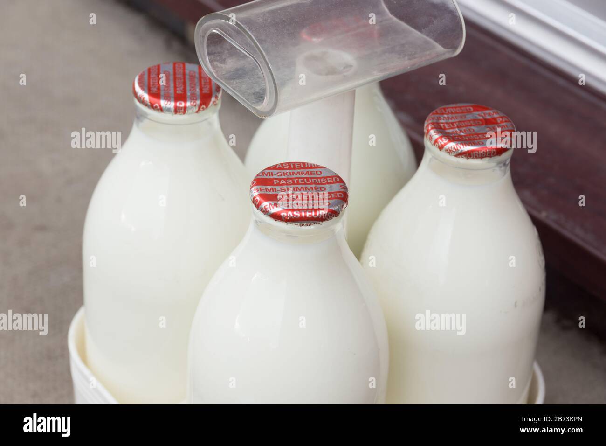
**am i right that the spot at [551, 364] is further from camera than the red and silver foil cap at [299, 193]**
Yes.

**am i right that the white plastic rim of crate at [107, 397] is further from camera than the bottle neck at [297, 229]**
Yes.

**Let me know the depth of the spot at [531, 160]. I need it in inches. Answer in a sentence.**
The estimated depth of the spot at [531, 160] from the camera is 28.9 in.

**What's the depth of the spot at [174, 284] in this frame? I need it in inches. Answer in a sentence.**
Looking through the camera, the spot at [174, 284] is about 20.0 in away.

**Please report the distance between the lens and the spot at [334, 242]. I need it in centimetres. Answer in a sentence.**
The camera is separated from the spot at [334, 242] by 45.8 cm.

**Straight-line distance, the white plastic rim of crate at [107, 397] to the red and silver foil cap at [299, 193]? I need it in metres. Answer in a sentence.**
Measured point to point, the white plastic rim of crate at [107, 397] and the red and silver foil cap at [299, 193] are 0.157 m apart.

